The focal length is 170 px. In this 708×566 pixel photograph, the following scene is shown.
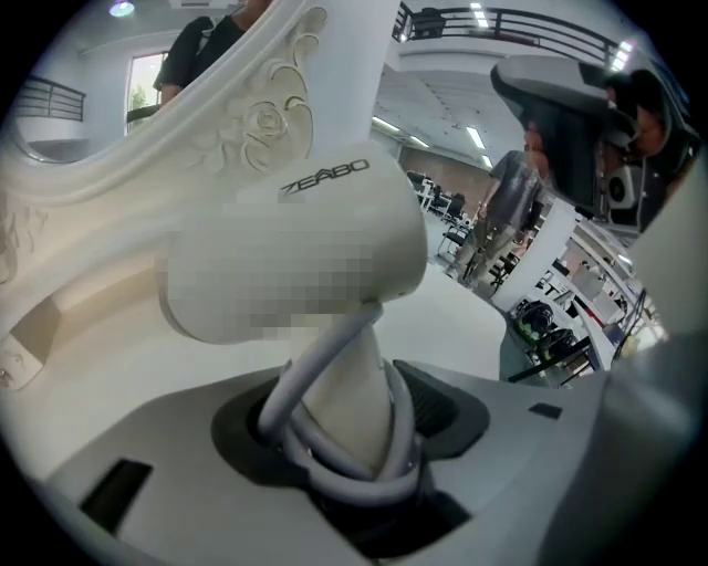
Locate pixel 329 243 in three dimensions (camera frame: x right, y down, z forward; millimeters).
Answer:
(-10, -15, 66)

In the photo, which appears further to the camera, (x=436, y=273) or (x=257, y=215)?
(x=436, y=273)

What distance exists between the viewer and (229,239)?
65 mm

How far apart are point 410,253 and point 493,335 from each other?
0.244m

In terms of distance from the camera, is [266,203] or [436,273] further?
[436,273]

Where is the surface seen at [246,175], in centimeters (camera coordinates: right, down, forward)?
(-16.3, -16.3, 20.3)

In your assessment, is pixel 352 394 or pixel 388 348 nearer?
pixel 352 394

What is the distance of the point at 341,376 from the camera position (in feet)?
0.250

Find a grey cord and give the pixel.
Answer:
(332,479)

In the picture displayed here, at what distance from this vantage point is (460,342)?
7.28 inches

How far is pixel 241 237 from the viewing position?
6.5cm

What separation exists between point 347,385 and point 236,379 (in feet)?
0.190

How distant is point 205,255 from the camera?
0.067 meters

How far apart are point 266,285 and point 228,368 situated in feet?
0.369

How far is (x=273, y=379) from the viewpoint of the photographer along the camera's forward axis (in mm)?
74

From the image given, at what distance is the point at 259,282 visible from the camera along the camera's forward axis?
0.070 meters

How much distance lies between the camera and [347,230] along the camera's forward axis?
2.55 inches
